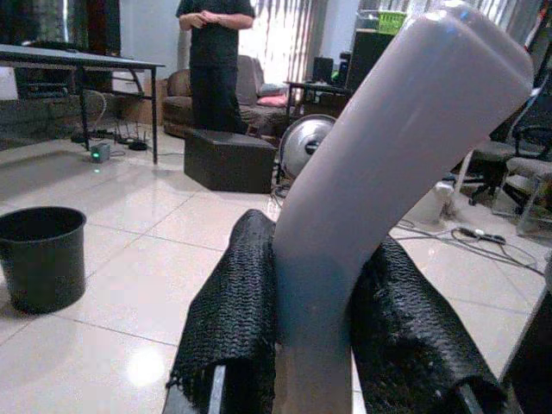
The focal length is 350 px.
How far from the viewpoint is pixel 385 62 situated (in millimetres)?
68

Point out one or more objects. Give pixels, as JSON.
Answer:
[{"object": "person", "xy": [214, 59]}]

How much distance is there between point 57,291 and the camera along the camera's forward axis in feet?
3.148

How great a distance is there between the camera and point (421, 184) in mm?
66

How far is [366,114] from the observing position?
0.211ft

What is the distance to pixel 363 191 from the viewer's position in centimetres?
6.5

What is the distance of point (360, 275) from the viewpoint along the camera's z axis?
7.1 centimetres

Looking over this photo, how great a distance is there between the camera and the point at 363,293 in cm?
6.8

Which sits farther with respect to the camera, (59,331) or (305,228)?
(59,331)

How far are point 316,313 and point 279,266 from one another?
0.012m

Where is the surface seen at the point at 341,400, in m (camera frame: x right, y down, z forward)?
(0.017, 0.048, 0.086)

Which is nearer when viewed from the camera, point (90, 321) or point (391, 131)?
point (391, 131)

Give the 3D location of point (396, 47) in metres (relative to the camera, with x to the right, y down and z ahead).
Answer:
(0.024, -0.030, 0.068)

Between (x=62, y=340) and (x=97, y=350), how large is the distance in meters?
0.101

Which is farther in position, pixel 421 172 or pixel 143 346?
pixel 143 346

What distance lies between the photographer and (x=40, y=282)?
0.926 meters

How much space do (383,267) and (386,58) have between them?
0.140 feet

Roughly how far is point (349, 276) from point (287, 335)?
0.020m
